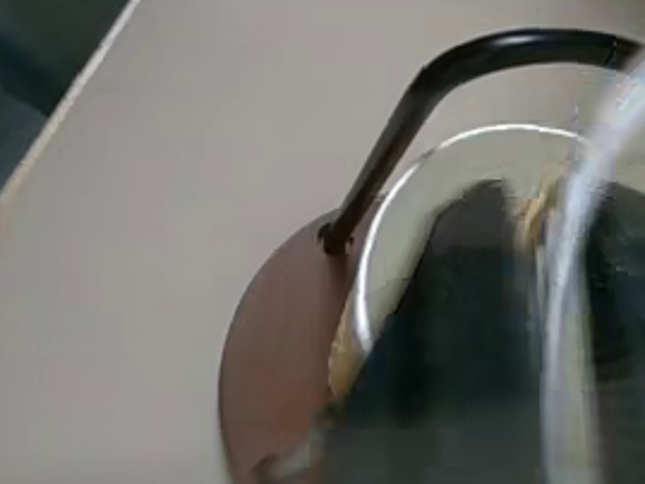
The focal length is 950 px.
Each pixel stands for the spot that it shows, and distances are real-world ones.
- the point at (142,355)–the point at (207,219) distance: 1.6 inches.
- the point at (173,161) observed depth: 10.6 inches.
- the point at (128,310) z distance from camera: 10.1 inches.
